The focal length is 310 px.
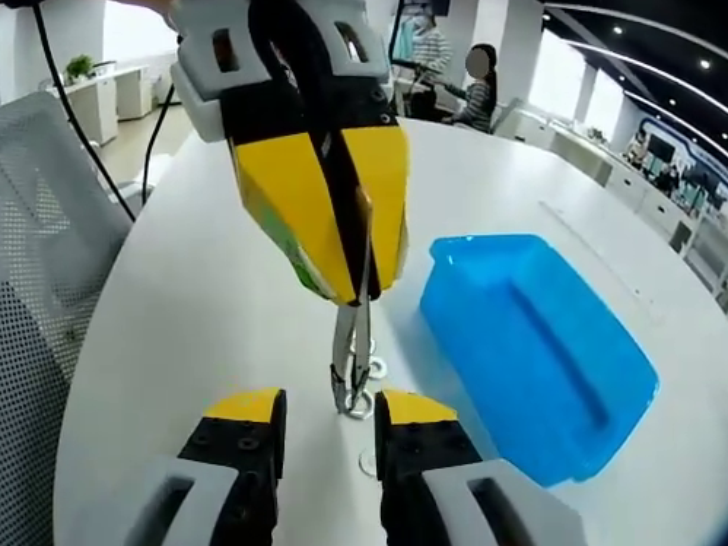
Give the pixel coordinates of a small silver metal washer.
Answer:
[364, 405]

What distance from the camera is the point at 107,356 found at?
5.11 inches

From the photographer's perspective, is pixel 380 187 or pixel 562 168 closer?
pixel 380 187

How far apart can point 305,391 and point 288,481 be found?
0.050 meters

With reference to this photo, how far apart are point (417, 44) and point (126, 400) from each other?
2.133 m

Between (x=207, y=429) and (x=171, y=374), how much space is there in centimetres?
9.0

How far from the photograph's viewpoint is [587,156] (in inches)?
96.62

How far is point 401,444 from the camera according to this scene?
0.251ft

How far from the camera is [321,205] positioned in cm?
7.4

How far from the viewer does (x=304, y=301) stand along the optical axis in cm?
20.3

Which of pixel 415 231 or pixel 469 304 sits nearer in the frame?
pixel 469 304

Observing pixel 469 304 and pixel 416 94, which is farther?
pixel 416 94

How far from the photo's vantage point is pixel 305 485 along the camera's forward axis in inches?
4.53

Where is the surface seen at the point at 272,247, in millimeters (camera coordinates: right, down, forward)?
(-74, -20, 239)

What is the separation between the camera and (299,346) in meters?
0.175

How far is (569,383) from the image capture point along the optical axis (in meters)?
0.182

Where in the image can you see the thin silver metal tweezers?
[353, 329]

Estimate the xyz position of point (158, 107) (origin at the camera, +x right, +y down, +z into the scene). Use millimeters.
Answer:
(-2996, -2434, 3313)
